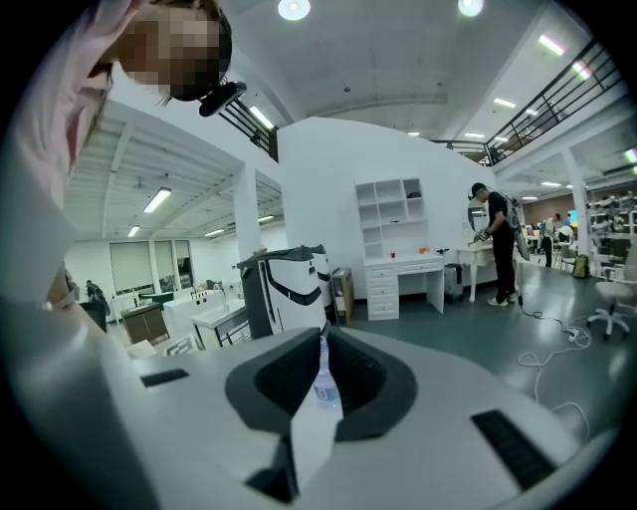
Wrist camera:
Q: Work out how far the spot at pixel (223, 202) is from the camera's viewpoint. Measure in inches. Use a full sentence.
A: The camera sees the spot at pixel (223, 202) at a depth of 135.2 inches.
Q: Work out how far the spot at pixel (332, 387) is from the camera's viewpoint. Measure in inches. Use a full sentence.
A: The z-distance from the camera to the spot at pixel (332, 387) is 11.3 inches.
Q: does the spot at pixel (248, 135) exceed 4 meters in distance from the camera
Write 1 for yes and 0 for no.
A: 0
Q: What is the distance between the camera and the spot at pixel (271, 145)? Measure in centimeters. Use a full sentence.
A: The camera is separated from the spot at pixel (271, 145) by 263.8 centimeters.
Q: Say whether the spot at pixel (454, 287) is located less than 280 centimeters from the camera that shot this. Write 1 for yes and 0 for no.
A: 1
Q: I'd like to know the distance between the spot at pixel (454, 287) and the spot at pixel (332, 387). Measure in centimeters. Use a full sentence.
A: Measured in 3D, the distance from the spot at pixel (454, 287) to the spot at pixel (332, 387) is 230.1 centimeters.
